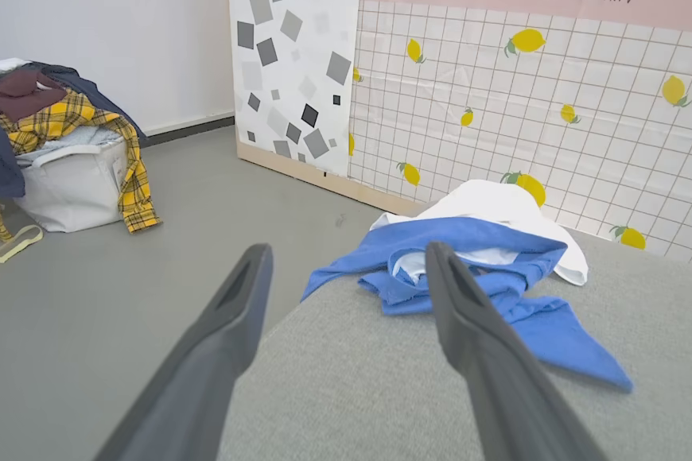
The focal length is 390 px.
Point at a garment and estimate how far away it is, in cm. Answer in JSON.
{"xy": [24, 91], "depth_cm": 93.2}
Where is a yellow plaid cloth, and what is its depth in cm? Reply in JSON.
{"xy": [73, 113], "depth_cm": 98.9}
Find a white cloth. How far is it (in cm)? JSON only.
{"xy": [487, 200], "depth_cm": 46.3}
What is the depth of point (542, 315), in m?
0.350
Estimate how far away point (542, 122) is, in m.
0.937
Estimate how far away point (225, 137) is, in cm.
190.1
